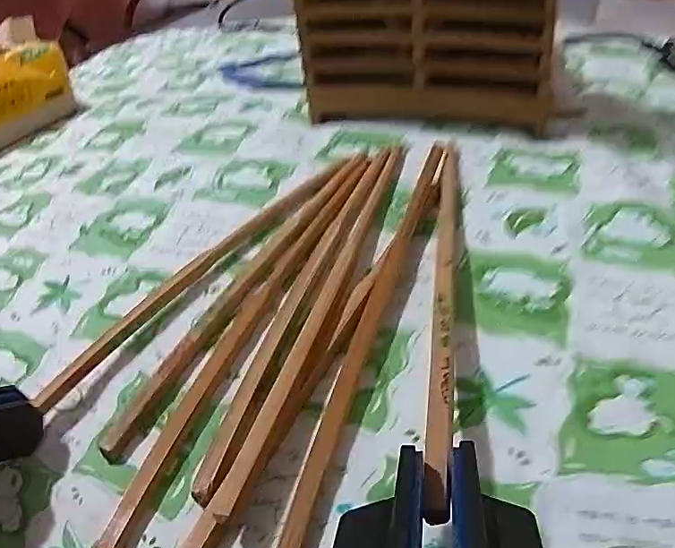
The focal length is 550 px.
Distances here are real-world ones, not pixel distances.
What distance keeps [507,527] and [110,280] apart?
0.657ft

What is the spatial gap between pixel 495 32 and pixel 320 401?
21.2 cm

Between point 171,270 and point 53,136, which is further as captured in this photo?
point 53,136

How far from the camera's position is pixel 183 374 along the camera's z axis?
7.20 inches

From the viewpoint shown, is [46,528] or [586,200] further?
[586,200]

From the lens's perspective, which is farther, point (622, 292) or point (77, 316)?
point (77, 316)

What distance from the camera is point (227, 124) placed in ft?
1.12

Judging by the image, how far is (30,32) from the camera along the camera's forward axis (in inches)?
16.47

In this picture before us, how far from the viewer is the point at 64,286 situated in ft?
0.76

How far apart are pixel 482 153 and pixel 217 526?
22.0 cm

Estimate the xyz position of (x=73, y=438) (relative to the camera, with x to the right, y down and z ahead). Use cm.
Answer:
(-9.1, 5.2, 16.5)

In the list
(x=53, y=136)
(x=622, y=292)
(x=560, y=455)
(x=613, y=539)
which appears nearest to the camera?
(x=613, y=539)

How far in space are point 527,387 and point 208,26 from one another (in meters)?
0.63

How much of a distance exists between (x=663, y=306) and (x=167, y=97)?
1.224ft

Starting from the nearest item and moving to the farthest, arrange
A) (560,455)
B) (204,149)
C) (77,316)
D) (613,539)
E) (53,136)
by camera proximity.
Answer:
(613,539), (560,455), (77,316), (204,149), (53,136)

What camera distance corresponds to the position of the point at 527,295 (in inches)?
7.39

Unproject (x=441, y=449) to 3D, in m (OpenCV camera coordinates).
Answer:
(0.025, 0.044, 0.131)

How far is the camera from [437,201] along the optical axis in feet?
0.79

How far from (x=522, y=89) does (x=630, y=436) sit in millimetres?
209

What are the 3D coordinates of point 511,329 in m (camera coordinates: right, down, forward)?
(0.058, 0.018, 0.176)

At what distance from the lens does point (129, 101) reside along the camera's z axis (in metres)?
0.42

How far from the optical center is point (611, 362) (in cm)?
15.8

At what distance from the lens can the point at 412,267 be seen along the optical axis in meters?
0.21
